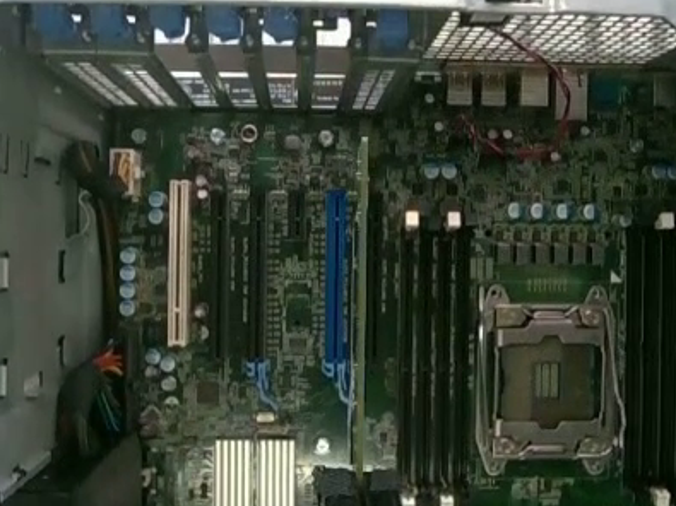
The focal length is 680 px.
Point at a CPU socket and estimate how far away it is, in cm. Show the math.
Location: (548, 399)
Endpoints: (544, 304), (550, 458)
Span in pixels = √((550 − 544)² + (458 − 304)²) = 154 px
True span ≈ 8.3 cm
Depth = focal length × true span ÷ span in pixels = 680 × 8.3 ÷ 154 = 36.6 cm
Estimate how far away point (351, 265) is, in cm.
36.1
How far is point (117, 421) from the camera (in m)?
0.332
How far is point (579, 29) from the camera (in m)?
0.280
